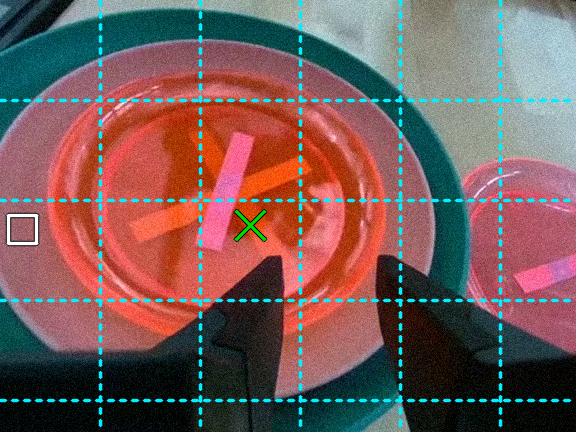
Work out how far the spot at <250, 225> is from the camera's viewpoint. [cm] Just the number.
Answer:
19.5
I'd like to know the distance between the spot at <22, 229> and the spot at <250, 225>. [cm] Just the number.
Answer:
9.5
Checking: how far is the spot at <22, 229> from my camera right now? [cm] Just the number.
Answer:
15.3
